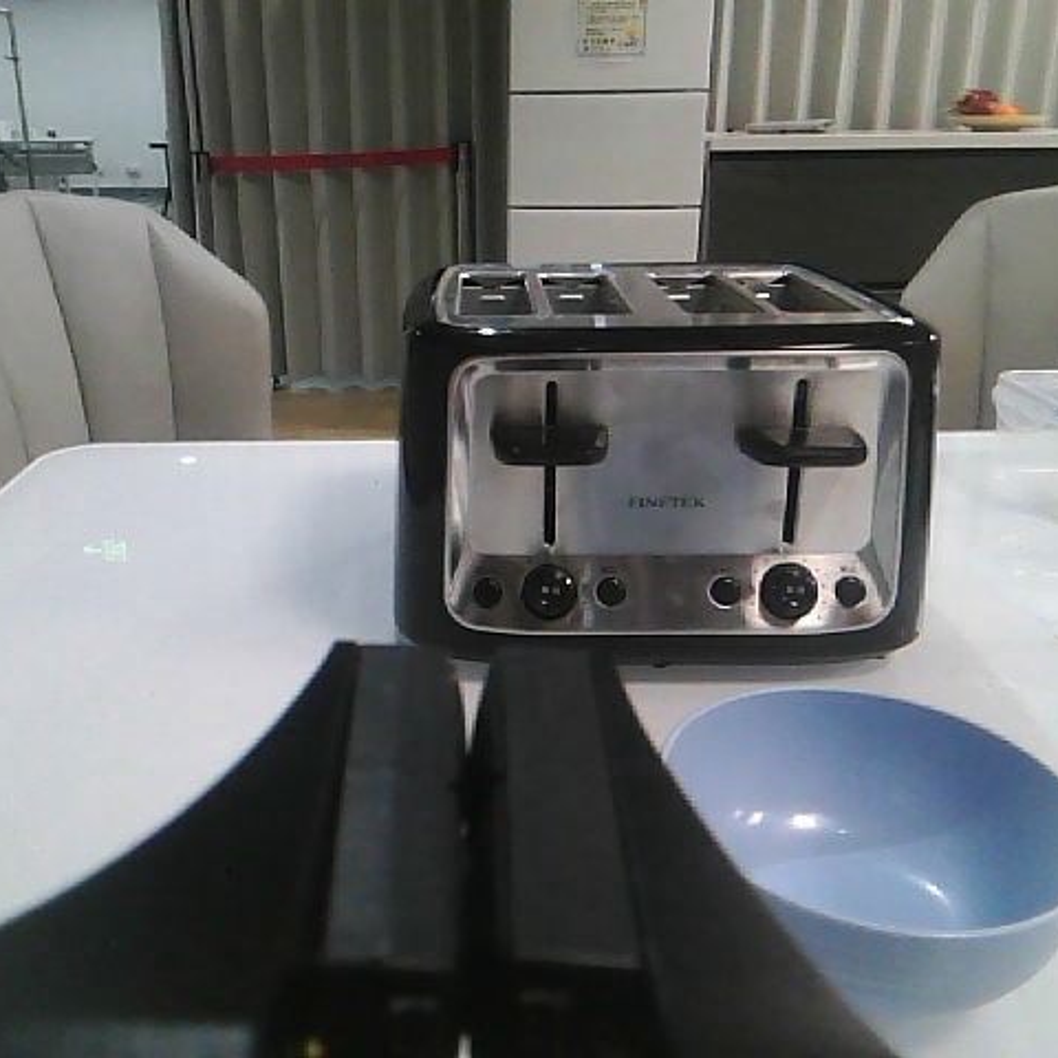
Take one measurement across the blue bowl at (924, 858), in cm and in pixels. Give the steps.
Real span ≈ 12.8 cm
Opposite edges: (795, 690), (1024, 979)
Span in pixels = sqrt((1024 - 795)^2 + (979 - 690)^2) = 369 px
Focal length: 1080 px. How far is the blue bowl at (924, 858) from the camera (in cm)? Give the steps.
Depth = focal length * real span / span in pixels = 1080 * 12.8 / 369 = 37.5 cm
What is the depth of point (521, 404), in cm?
49.8
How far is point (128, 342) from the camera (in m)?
1.605
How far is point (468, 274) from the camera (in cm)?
66.6
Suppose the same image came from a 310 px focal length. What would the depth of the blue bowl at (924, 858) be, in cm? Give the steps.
Depth = focal length * real span / span in pixels = 310 * 12.8 / 369 = 10.8 cm
